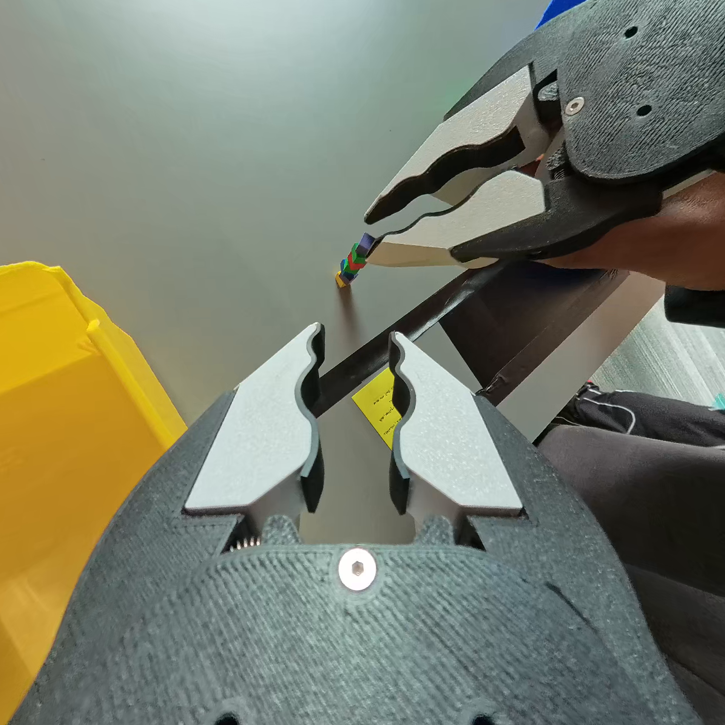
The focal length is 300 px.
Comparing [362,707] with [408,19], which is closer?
[362,707]

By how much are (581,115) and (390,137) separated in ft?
0.75

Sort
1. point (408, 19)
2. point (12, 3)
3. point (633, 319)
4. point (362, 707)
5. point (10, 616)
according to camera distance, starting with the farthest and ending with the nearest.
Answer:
point (633, 319)
point (408, 19)
point (12, 3)
point (10, 616)
point (362, 707)

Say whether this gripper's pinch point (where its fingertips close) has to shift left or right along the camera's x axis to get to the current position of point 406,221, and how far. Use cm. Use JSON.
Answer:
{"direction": "right", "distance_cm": 4.2}

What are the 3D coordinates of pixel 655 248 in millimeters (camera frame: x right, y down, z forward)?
(126, -49, 131)

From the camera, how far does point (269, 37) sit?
265mm

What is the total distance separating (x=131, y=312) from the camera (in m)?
0.21

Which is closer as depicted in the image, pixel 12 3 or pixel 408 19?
pixel 12 3

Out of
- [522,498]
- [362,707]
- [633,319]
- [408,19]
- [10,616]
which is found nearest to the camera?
[362,707]

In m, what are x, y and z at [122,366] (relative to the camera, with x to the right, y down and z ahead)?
(-0.096, 0.001, 0.121)

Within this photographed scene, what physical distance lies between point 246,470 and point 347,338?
19.4 cm

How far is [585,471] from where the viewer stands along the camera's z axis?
26.1 cm

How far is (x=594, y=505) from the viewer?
0.24m

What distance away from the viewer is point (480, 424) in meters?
0.08

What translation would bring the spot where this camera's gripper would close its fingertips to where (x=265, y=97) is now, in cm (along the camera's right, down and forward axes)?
(-8.3, -21.1, 10.5)

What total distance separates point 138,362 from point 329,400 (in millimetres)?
129

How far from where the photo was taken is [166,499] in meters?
0.06

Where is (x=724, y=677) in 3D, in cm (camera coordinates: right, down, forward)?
(18.2, 15.8, 15.3)

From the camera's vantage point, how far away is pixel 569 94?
11.4cm

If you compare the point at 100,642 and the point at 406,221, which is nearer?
the point at 100,642

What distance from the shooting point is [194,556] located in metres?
0.06

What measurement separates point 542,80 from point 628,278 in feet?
1.20

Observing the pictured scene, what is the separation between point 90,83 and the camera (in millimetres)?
218

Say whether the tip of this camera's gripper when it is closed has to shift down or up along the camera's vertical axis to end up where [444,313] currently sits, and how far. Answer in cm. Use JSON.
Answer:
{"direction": "up", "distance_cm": 3.2}

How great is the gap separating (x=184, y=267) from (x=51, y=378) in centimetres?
10.8

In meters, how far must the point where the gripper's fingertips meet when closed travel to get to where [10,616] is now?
0.26

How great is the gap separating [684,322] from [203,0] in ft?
1.38
